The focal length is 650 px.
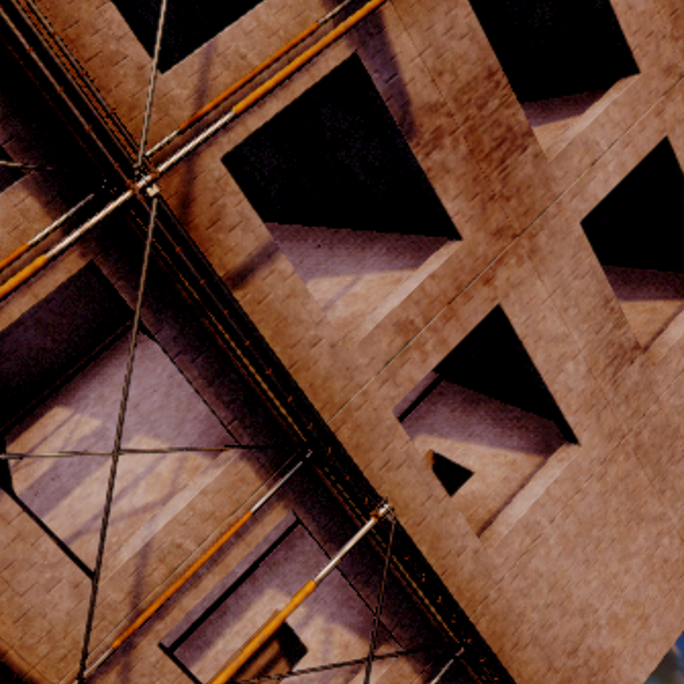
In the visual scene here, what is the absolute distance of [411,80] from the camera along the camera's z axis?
8.14 m

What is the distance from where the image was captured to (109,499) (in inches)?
208

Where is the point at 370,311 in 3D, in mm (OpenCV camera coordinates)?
(342, -489, 9737)

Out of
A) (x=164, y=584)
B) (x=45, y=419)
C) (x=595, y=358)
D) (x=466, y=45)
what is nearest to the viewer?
(x=164, y=584)

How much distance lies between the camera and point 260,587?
12.6 meters

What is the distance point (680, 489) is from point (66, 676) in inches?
397

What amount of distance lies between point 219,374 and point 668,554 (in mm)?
8961

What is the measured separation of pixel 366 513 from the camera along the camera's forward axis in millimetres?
8192

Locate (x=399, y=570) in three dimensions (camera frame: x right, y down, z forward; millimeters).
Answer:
(634, 2911, 9217)

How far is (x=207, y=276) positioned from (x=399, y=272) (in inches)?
191

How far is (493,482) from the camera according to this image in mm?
11861

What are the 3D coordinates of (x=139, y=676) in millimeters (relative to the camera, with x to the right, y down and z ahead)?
(-2399, 3832, 7787)

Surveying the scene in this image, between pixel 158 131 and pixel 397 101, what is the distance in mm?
3124

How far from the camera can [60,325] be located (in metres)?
13.9

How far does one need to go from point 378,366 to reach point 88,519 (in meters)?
4.69

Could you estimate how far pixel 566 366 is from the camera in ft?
34.5

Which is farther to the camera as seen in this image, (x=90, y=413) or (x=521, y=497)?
(x=90, y=413)

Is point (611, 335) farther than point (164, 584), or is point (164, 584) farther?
point (611, 335)

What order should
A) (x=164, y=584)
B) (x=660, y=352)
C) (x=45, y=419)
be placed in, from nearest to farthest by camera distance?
(x=164, y=584) < (x=660, y=352) < (x=45, y=419)

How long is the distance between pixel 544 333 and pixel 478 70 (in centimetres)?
387

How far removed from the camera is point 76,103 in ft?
16.4

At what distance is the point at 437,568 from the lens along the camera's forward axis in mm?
9928

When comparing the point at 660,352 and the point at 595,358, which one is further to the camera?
the point at 660,352
